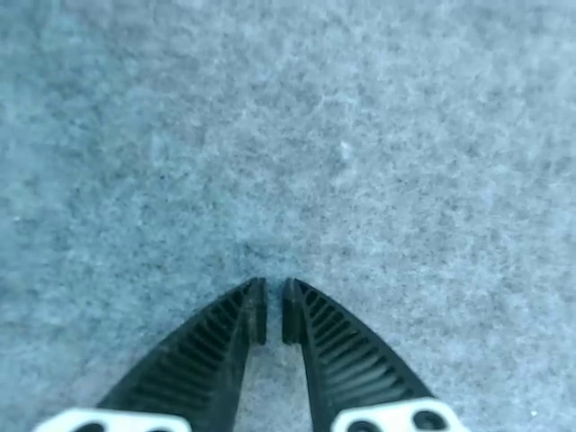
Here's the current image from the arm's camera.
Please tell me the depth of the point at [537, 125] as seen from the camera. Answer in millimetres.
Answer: 126 mm
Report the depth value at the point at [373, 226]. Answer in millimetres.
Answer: 122 mm
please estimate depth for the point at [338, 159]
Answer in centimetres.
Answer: 12 cm
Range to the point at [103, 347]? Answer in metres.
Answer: 0.12 m
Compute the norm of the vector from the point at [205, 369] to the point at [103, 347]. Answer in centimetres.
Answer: 5 cm
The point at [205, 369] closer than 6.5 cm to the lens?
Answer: No
